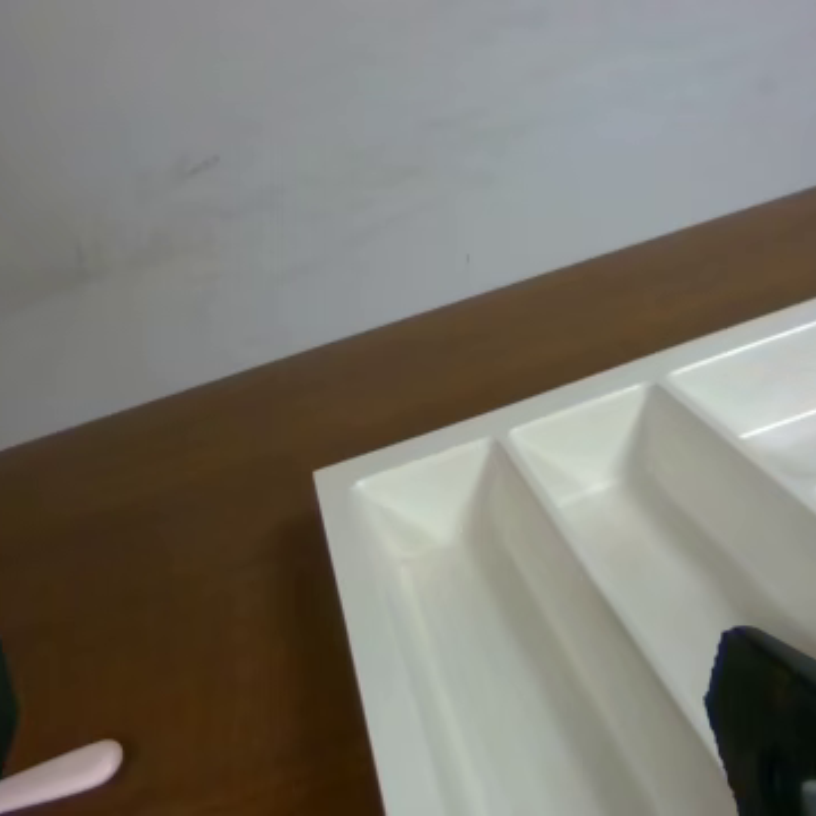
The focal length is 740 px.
1. Which side would I find the tray at pixel (493, 529) on relative to my fingers, left or right? Answer in JSON.
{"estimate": "right"}
2. How far forward of the tool tip is the tray at pixel (493, 529), along the tool axis, in mm? Answer in JSON.
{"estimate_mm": 225}
